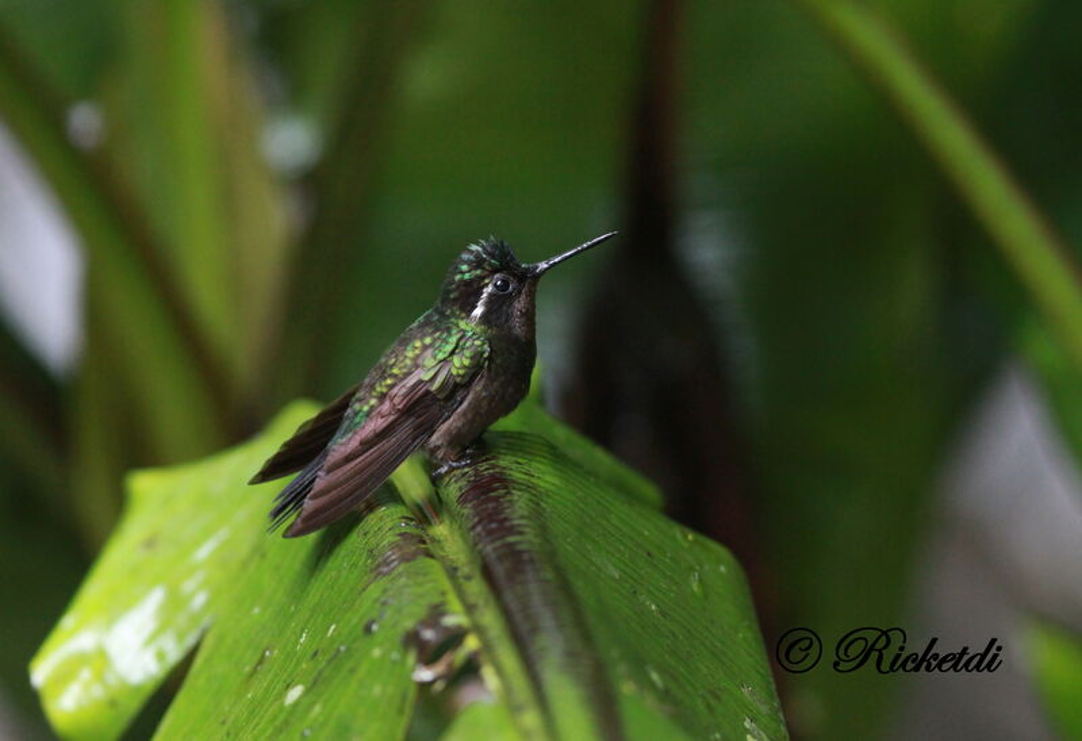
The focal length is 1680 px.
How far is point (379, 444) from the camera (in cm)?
34.5
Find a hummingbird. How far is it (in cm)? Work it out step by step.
Position in the image: (419, 391)
Edge pixels: (271, 526), (614, 231)
Apparent size = sqrt((614 - 271)^2 + (526 - 231)^2) = 452 px
True size: about 9.9 cm
Depth = focal length * true size / apparent size = 1680 * 9.9 / 452 = 36.8 cm
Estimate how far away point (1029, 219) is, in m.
0.44
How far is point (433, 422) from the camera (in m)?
0.36
